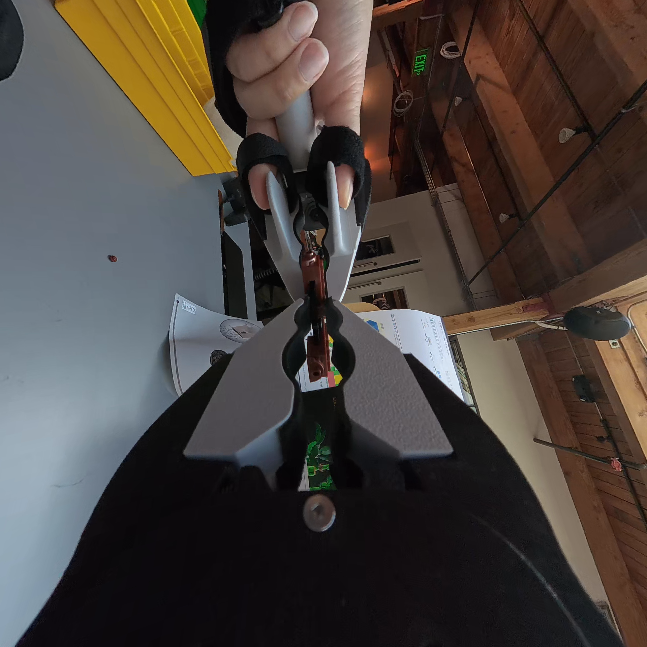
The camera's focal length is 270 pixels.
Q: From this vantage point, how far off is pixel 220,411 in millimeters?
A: 74 mm.
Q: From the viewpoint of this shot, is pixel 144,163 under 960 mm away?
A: Yes.
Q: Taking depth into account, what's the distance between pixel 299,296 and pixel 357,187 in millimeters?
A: 75 mm.
